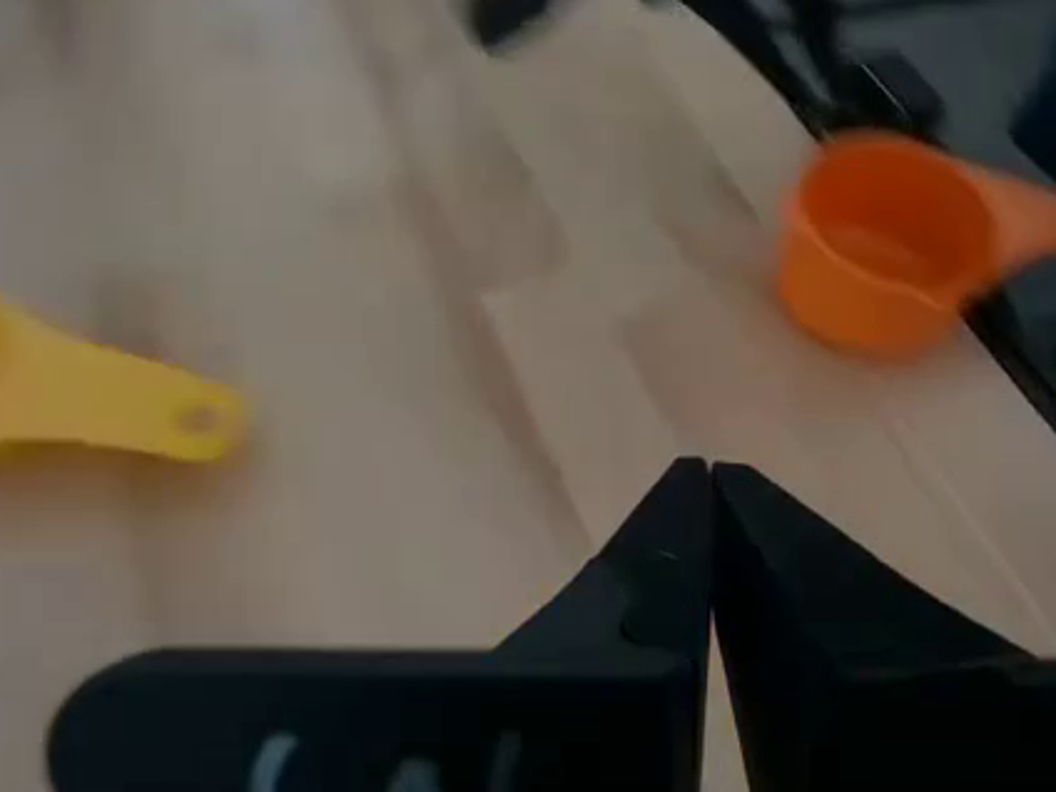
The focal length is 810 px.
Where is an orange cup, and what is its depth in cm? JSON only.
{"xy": [915, 227], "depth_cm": 36.1}
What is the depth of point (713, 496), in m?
0.091
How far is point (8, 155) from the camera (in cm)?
34.9
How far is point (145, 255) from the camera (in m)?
0.329
